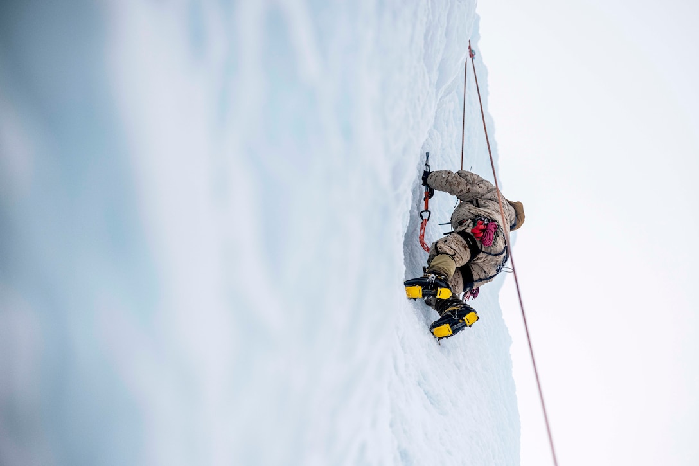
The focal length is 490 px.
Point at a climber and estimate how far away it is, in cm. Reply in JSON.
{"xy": [465, 248], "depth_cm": 394.2}
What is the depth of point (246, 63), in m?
1.786
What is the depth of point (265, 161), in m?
1.846
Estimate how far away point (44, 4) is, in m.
1.457
